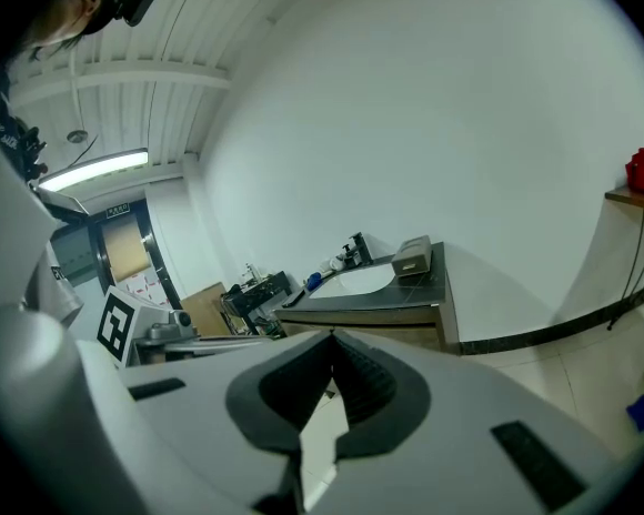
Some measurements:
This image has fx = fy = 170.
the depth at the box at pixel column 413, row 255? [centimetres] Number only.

49.6

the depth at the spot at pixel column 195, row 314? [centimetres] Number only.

187.6

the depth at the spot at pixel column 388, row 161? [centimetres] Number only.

69.5

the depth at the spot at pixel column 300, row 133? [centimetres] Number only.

92.1

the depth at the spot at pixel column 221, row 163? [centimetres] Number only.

163.0

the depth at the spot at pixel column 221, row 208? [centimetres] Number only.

190.3

